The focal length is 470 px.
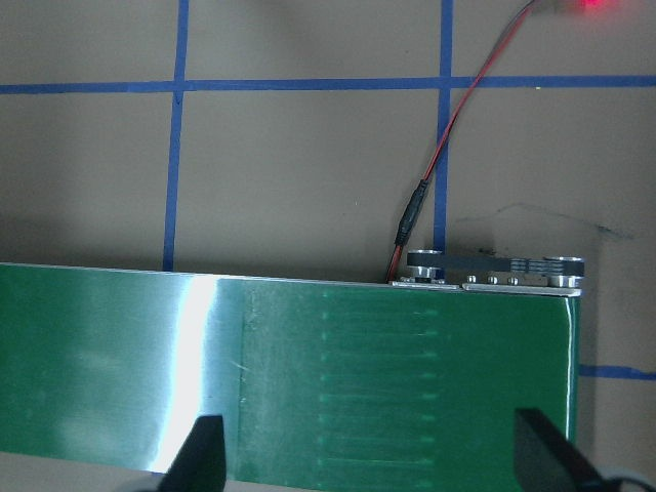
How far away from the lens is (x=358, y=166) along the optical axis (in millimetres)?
418

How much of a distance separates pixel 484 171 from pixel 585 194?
8.4cm

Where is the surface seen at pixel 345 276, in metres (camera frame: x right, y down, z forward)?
(0.012, 0.027, 0.415)

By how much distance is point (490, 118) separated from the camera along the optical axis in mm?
405

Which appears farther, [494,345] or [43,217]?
[43,217]

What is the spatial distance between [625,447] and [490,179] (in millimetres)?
243

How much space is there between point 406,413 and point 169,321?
194mm

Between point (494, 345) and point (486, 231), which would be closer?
point (494, 345)

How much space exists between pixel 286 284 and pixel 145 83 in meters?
0.246

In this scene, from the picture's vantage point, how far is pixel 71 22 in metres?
0.457

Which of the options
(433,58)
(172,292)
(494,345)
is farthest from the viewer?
(433,58)

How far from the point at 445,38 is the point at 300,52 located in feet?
0.420

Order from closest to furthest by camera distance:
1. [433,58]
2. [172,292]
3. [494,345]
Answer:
[494,345] < [172,292] < [433,58]

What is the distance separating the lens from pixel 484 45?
408mm

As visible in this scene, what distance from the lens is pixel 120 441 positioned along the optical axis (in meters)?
0.374

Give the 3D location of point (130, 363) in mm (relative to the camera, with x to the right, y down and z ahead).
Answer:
(-160, 94, 376)

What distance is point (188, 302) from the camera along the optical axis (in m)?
0.371

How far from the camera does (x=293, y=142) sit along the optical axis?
0.426 metres

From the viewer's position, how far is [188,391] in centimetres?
37.0

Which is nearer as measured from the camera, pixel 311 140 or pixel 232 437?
pixel 232 437

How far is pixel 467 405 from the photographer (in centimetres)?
33.8

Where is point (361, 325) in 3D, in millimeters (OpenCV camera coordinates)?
(22, 59, 351)

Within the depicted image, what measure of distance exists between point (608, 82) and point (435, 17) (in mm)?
155
